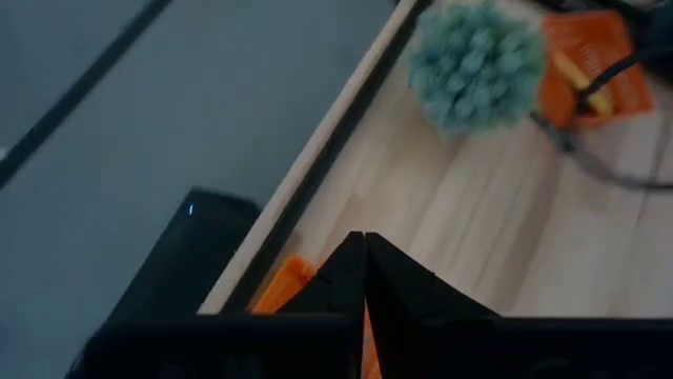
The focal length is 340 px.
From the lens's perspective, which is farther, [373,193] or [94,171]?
[94,171]

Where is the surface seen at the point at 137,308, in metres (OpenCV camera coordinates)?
(-0.368, 0.212, 0.616)

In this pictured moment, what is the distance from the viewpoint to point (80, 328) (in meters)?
1.047

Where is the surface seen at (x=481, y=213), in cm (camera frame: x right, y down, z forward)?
(18.1, 2.6, 43.1)

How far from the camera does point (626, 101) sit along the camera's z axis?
0.439m

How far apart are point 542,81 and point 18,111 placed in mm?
1611

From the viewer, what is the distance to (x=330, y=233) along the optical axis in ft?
1.324

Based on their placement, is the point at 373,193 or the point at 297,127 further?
the point at 297,127

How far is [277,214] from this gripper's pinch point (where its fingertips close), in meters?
0.286

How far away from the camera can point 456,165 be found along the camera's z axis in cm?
44.5

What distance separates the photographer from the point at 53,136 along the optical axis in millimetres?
1192

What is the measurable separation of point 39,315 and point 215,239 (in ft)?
2.794

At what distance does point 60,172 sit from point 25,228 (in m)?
0.209

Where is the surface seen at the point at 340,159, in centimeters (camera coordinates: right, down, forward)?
(0.2, -4.2, 42.9)

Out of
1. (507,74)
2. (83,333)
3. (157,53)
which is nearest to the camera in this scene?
(507,74)

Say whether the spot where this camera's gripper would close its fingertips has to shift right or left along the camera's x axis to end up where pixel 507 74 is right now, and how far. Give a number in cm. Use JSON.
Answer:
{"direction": "right", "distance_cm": 15.9}

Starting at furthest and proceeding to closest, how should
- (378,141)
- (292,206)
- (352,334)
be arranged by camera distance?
1. (378,141)
2. (292,206)
3. (352,334)

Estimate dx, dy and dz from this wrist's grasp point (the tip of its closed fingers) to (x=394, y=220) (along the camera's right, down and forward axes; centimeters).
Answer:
(5.9, 1.5, 30.7)

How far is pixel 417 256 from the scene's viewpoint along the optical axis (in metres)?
0.408

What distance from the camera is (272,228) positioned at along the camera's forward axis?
0.379 m

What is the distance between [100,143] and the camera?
3.944ft

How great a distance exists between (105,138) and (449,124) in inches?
50.04

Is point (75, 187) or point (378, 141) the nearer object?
point (378, 141)

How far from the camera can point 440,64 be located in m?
0.348

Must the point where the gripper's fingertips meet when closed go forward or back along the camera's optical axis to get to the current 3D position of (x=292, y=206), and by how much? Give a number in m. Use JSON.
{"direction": "forward", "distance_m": 0.287}

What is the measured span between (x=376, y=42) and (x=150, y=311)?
58.2 centimetres

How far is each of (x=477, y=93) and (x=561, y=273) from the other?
257 mm
